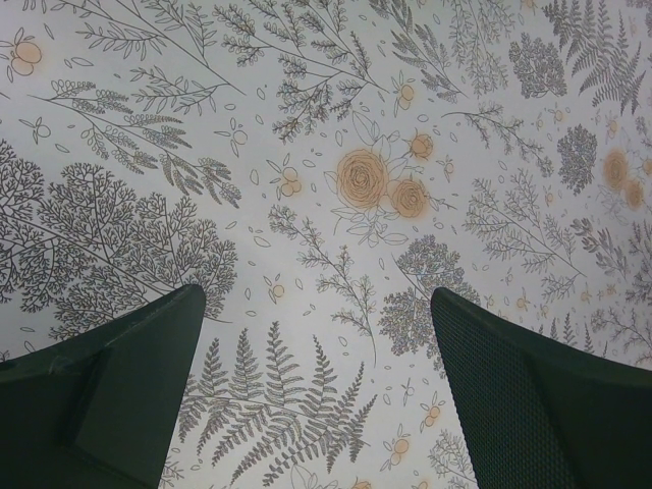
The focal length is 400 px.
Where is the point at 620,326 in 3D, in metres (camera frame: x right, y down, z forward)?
(0.311, 0.080, 0.405)

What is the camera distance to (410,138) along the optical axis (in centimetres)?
28.2

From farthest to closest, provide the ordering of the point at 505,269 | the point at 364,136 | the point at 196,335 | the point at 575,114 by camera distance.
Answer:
the point at 575,114 > the point at 505,269 > the point at 364,136 > the point at 196,335

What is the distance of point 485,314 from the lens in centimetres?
11.1

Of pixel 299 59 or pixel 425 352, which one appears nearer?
pixel 299 59

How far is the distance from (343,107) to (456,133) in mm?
97

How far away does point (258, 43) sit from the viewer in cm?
23.3

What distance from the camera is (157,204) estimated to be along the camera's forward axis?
215 mm

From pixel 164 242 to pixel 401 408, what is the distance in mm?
203

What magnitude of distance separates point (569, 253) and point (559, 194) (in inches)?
2.21

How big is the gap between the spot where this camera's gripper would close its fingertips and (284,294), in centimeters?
10.2

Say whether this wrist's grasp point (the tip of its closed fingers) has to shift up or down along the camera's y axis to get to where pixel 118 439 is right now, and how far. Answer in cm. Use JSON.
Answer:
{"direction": "down", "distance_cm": 2.5}

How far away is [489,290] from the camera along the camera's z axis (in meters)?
0.323

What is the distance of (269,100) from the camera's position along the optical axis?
0.779 ft

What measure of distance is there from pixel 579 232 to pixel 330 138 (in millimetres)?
265

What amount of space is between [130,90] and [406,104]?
177 millimetres

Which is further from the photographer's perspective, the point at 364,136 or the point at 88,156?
the point at 364,136

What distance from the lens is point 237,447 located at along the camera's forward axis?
0.793ft

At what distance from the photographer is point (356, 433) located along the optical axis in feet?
0.908

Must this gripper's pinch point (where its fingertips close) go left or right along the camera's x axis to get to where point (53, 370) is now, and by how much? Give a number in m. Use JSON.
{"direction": "left", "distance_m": 0.046}

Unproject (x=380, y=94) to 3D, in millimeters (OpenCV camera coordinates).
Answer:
(42, -104, 269)

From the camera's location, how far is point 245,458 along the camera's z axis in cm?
24.4

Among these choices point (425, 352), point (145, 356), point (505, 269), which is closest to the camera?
point (145, 356)

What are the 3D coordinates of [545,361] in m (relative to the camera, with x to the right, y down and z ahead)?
(0.046, 0.023, 0.079)

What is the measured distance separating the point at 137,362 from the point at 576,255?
0.393 meters

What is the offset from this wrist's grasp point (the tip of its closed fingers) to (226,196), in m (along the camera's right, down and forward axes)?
(-0.051, -0.048, 0.081)

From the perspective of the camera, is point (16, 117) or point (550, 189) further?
point (550, 189)
